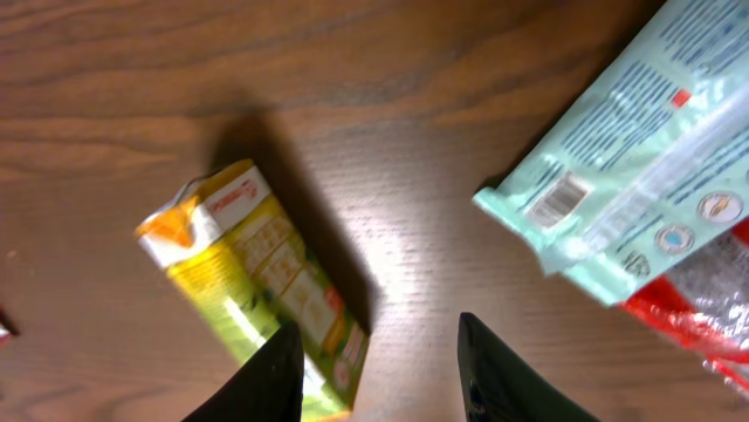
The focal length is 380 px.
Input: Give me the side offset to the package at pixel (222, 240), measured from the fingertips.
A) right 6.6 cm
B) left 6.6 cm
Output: B
